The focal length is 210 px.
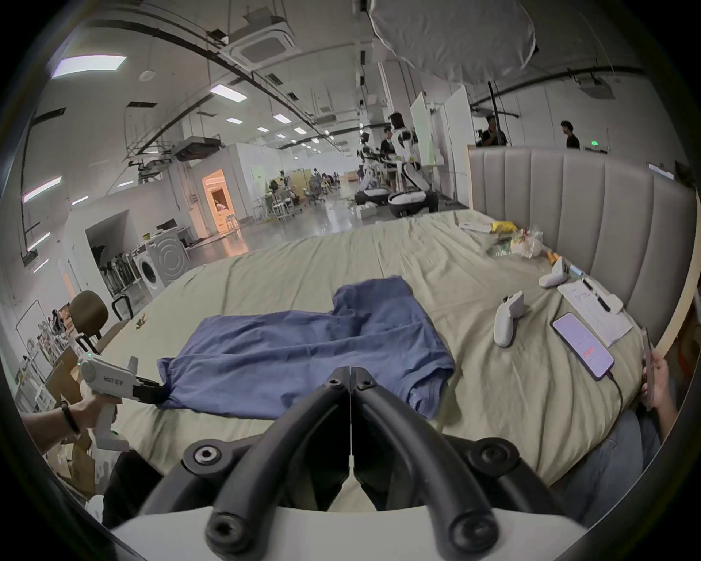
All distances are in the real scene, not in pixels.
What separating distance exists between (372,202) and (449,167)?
1.581 meters

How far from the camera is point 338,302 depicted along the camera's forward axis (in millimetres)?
452

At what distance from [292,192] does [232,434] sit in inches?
275.15

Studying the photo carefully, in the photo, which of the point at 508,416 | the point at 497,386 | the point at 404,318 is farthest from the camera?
the point at 404,318

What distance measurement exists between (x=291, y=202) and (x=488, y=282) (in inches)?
251.21

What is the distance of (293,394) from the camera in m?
0.296

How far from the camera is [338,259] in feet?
2.473

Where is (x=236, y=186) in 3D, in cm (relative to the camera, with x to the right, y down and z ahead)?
(-403.2, -331.1, 608.5)

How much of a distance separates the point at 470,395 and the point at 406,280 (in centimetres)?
34.7

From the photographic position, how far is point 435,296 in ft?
1.498

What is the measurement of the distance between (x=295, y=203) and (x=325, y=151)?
2.297 metres

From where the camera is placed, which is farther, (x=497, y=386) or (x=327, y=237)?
(x=327, y=237)

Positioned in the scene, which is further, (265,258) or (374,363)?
(265,258)

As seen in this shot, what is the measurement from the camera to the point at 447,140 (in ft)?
9.074

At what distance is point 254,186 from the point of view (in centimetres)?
644.0

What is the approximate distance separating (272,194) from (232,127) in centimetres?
365.8

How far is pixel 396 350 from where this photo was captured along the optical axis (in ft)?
1.092

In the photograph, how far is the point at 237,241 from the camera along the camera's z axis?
4.477m

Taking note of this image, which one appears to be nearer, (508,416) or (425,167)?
(508,416)

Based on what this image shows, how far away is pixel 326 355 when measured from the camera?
35.7 centimetres

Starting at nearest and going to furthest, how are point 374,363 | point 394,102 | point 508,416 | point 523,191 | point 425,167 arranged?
point 508,416 → point 374,363 → point 523,191 → point 425,167 → point 394,102

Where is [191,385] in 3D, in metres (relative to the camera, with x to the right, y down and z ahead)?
(-0.342, 0.225, 0.319)

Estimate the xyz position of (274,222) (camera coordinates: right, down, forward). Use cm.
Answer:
(-211.4, -159.9, 531.7)
